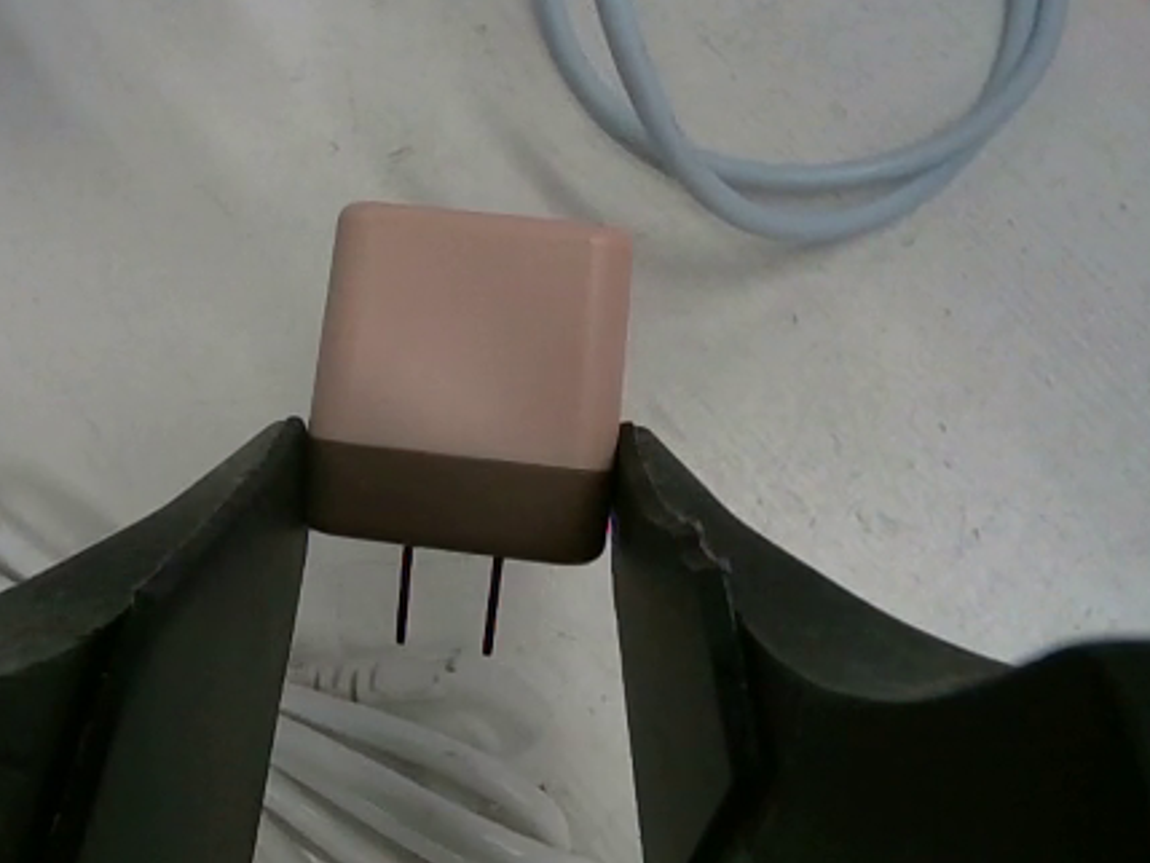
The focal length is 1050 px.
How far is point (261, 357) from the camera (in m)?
0.28
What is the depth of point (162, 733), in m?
0.09
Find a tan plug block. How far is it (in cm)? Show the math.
Position in the image: (470, 347)
Endpoints: (450, 547), (489, 215)
Size in pixels = √((489 − 450)² + (547 − 215)²) = 334 px
Physical size ≈ 4.3 cm
Depth = focal length × physical size / size in pixels = 1050 × 4.3 / 334 = 13.5 cm
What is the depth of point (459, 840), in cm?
20.6
